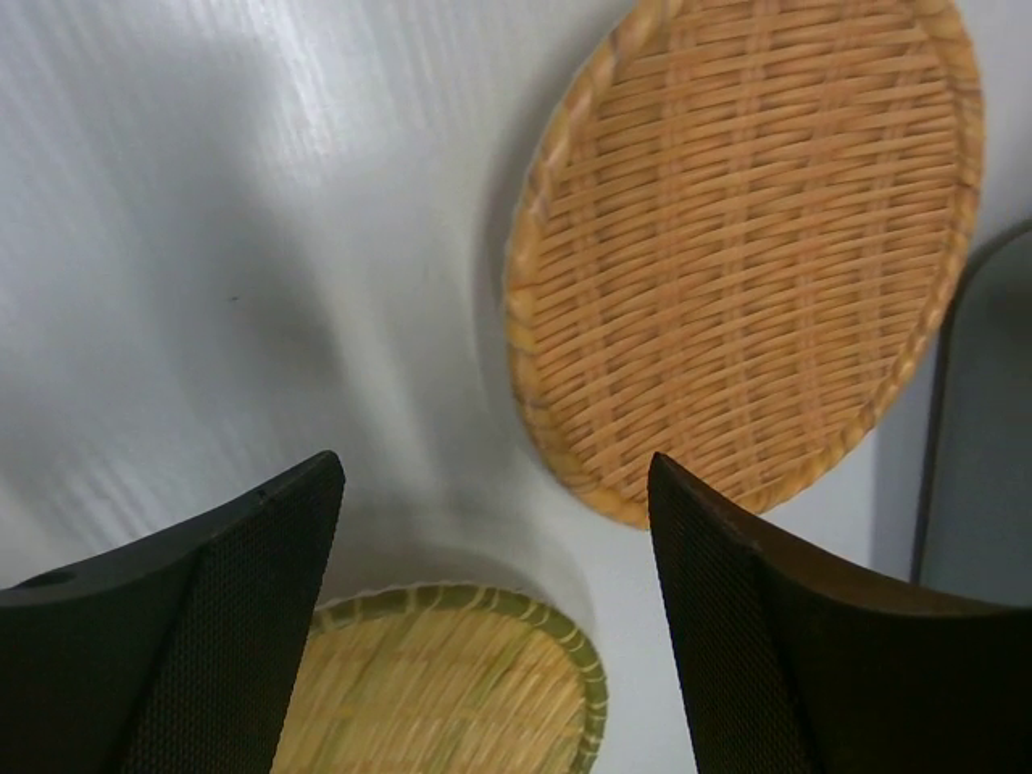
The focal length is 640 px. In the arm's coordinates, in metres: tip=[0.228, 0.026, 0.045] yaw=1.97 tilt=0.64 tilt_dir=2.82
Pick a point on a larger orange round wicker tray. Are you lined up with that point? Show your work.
Larger orange round wicker tray: at (744, 226)
Going straight down, the gripper lands at: (434, 401)
Offset right in the picture: about 0.094 m
Offset up in the picture: about 0.046 m
Picture right, in the arm's axes = (cos(yaw), sin(yaw)) = (cos(1.97), sin(1.97)) = (-0.389, 0.921)
Picture up, in the arm's axes = (-sin(yaw), cos(yaw)) = (-0.921, -0.389)
Move = offset right * picture right + offset up * picture up = 0.094 * (-0.389, 0.921) + 0.046 * (-0.921, -0.389) = (-0.079, 0.069) m
New position = tip + move = (0.228, 0.026) + (-0.079, 0.069) = (0.149, 0.095) m
Distance to move = sqrt((-0.079)^2 + 0.069^2) = 0.105 m
Lined up (within 0.02 m)? 0.105 >= 0.02, so no
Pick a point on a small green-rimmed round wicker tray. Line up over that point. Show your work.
Small green-rimmed round wicker tray: at (424, 678)
Going straight down, the gripper lands at: (434, 401)
Offset right in the picture: about -0.011 m
Offset up in the picture: about -0.092 m
Picture right, in the arm's axes = (cos(yaw), sin(yaw)) = (cos(1.97), sin(1.97)) = (-0.389, 0.921)
Picture up, in the arm's axes = (-sin(yaw), cos(yaw)) = (-0.921, -0.389)
Move = offset right * picture right + offset up * picture up = -0.011 * (-0.389, 0.921) + (-0.092) * (-0.921, -0.389) = (0.089, 0.026) m
New position = tip + move = (0.228, 0.026) + (0.089, 0.026) = (0.317, 0.052) m
Distance to move = sqrt(0.089^2 + 0.026^2) = 0.093 m
Already lined up (within 0.02 m)? 0.093 >= 0.02, so no
